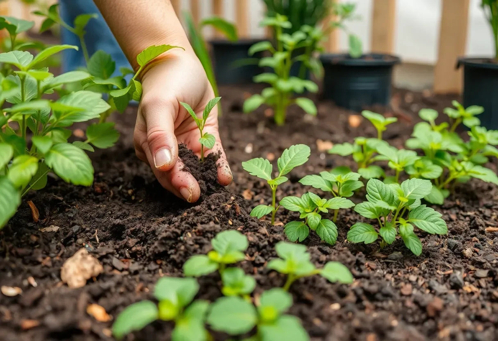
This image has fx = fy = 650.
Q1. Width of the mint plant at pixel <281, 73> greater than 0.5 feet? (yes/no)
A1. no

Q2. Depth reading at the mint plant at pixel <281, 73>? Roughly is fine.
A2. around 4 feet

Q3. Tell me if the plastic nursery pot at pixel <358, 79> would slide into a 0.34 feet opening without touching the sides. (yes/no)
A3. no

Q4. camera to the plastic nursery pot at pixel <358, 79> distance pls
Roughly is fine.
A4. around 4 feet

